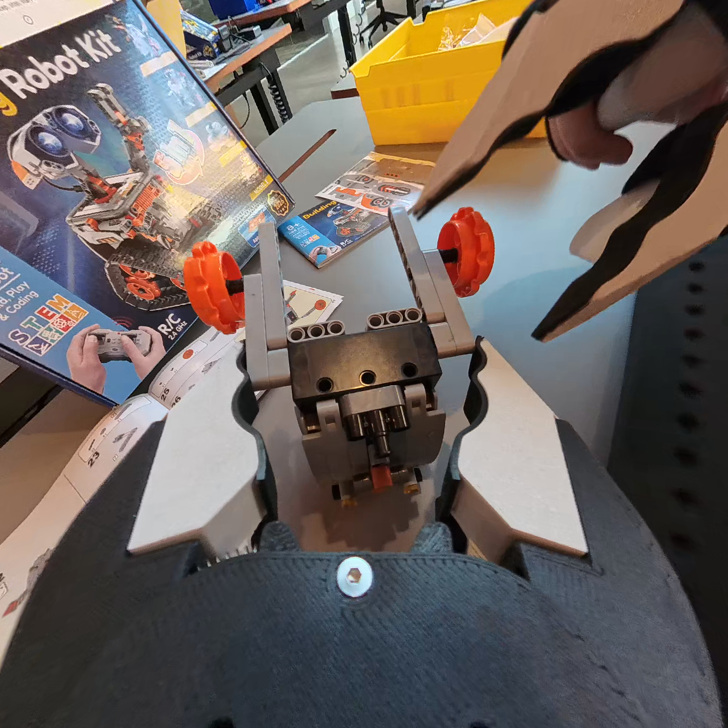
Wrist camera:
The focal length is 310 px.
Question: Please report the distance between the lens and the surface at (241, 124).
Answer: 2.795 m.

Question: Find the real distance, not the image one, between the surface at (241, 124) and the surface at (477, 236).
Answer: It comes to 3.608 m.

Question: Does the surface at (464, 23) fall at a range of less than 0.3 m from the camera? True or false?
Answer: False

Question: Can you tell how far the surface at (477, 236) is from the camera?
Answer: I'd say 0.131 m.

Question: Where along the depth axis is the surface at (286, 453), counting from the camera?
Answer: The depth is 0.239 m.

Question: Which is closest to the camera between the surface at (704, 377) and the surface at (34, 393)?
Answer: The surface at (704, 377) is nearer.

